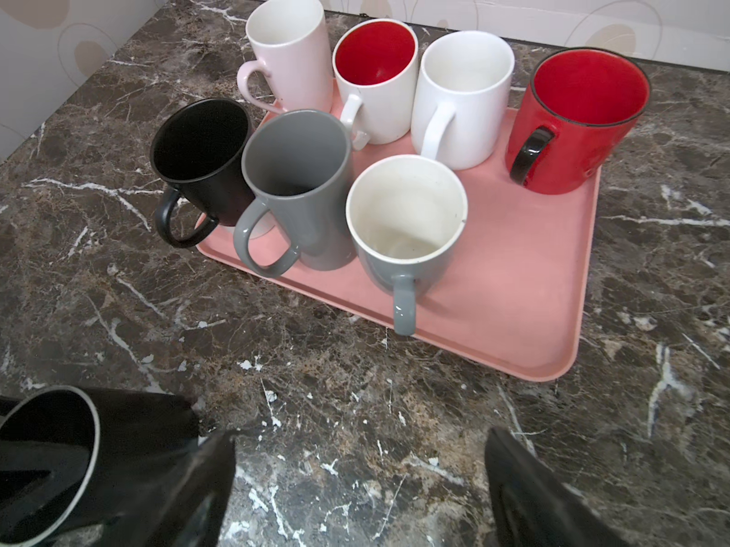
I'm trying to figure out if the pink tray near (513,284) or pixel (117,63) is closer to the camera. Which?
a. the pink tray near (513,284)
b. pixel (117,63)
a. the pink tray near (513,284)
